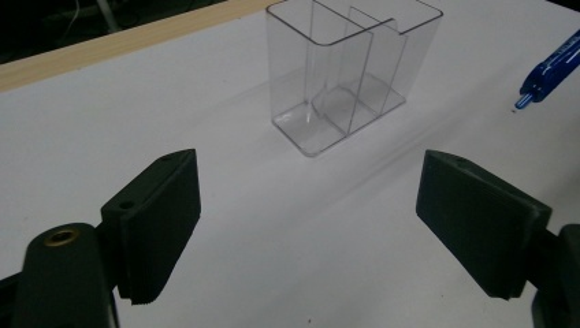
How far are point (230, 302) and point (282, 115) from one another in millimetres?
148

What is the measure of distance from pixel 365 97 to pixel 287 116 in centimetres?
6.5

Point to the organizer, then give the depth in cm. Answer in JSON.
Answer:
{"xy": [349, 73], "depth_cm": 20.2}

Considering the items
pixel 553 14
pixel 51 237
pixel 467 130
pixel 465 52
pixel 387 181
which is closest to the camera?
pixel 51 237

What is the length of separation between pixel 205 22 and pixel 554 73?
1.362 ft

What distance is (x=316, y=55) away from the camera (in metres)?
0.178

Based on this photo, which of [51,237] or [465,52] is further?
[465,52]

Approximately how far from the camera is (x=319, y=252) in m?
0.201

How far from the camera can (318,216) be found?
0.712 feet

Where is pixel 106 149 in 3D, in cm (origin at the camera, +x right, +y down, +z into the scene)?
(-16.0, -1.3, 25.6)

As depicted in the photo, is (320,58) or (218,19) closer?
(320,58)

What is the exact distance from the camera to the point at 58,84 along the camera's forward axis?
0.310 meters

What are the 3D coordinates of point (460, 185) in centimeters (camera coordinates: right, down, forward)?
(4.9, 0.6, 8.5)

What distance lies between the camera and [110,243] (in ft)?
0.221

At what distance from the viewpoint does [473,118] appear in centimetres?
28.0

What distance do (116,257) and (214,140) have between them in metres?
0.202

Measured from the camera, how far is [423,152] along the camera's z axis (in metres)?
0.254

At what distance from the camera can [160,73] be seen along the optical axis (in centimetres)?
32.2
